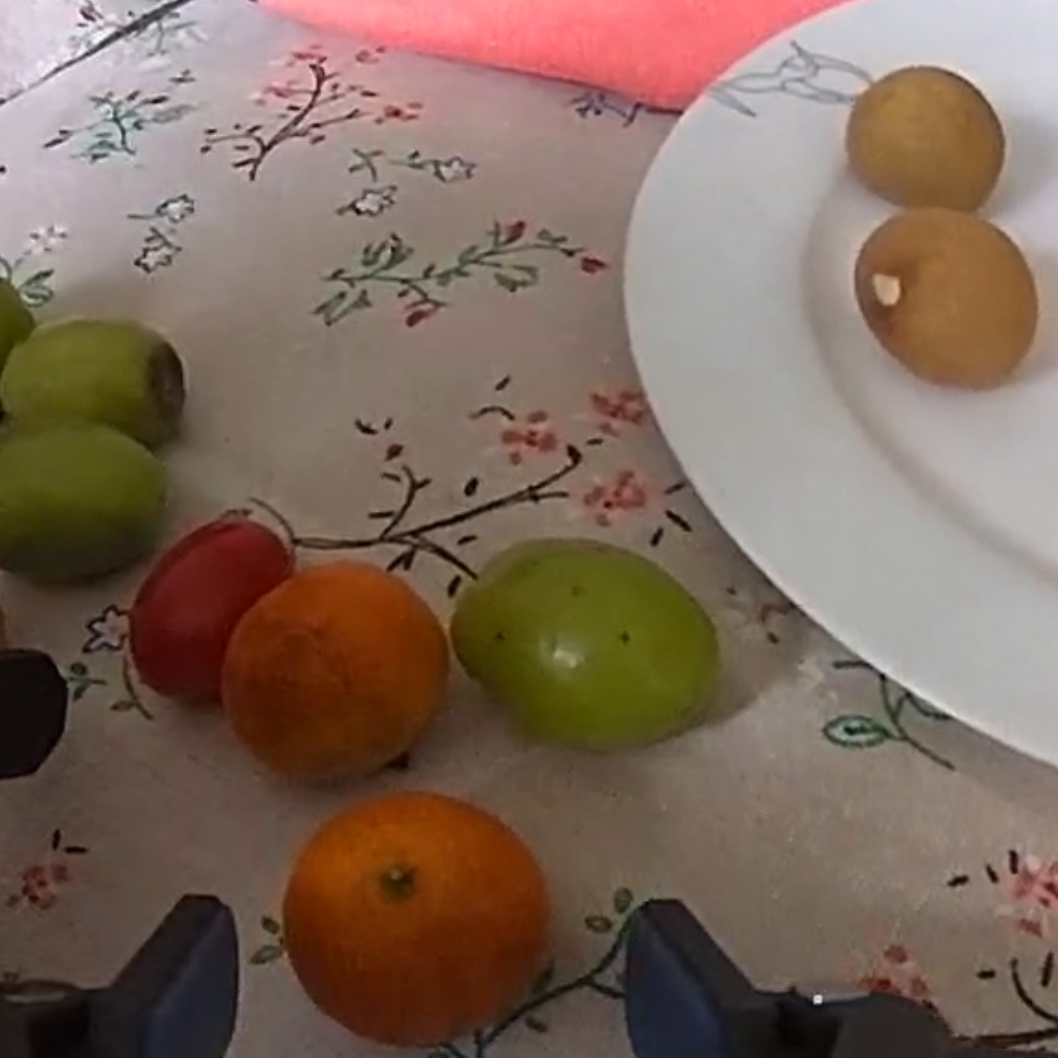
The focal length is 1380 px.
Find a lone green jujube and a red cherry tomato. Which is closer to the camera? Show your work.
Lone green jujube: at (587, 642), depth ~ 17.8 cm
Red cherry tomato: at (209, 605), depth ~ 20.3 cm
Depths: 17.8 < 20.3
Answer: lone green jujube
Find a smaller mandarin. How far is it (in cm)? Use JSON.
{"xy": [417, 913], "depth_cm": 15.8}
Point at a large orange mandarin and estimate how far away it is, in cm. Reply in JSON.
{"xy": [334, 670], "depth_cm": 18.3}
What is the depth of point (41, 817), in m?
0.207
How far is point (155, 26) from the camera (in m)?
0.372
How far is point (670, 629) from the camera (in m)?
0.178
